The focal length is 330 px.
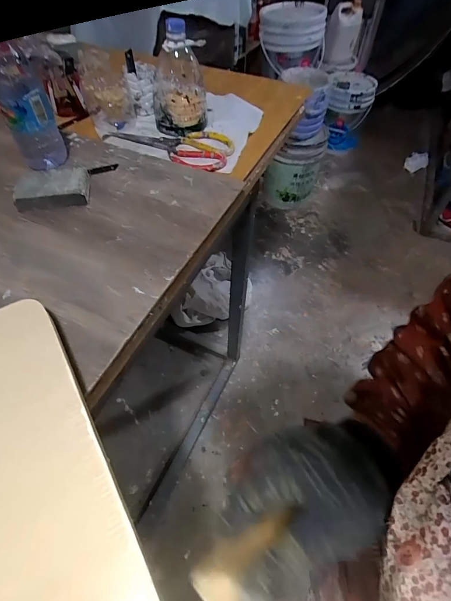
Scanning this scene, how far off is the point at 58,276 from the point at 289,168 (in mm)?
1404

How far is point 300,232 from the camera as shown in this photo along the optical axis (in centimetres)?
168.9

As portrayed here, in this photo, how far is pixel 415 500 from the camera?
0.687 feet

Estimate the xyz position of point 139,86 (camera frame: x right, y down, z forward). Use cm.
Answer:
(-16.5, -41.1, 64.0)

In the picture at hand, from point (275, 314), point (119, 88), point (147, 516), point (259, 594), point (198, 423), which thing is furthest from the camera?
point (275, 314)

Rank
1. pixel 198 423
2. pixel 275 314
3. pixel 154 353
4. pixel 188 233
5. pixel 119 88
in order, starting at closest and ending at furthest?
pixel 188 233
pixel 119 88
pixel 198 423
pixel 154 353
pixel 275 314

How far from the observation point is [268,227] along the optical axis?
1711 mm

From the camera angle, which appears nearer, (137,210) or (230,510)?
(137,210)

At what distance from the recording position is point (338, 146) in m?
2.066

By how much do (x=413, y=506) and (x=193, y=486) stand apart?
37.07 inches

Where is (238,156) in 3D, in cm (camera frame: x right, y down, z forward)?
(2.4, -25.8, 59.5)

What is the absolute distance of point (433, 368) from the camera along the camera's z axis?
278 millimetres

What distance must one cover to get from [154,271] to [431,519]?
349mm

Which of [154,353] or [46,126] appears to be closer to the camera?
[46,126]

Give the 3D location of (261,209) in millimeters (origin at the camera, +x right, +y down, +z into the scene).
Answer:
(192, -491, 1787)

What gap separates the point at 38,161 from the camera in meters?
0.532

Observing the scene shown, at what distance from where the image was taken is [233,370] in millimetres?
1246

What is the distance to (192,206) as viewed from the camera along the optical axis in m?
0.493

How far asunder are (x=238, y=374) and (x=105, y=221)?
2.944 ft

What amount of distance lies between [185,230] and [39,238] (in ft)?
0.642

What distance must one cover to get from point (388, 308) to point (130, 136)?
1147 mm

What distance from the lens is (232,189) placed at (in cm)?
52.2

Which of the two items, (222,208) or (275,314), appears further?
(275,314)
